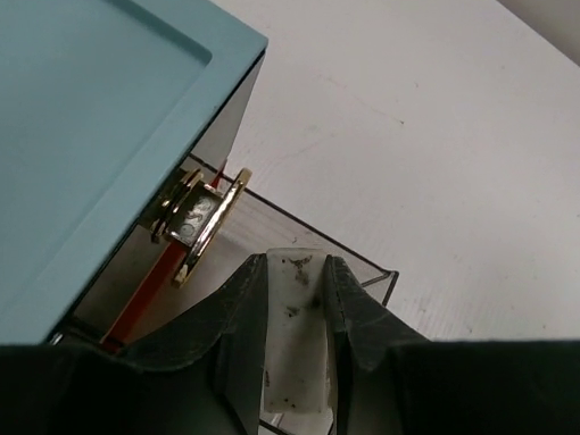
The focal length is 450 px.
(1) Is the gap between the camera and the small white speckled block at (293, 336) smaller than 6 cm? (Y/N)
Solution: N.
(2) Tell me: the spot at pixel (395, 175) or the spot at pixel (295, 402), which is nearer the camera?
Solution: spot at pixel (295, 402)
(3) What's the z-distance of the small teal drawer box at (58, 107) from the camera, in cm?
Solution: 9.6
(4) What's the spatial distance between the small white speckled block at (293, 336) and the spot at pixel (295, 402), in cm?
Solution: 2.2
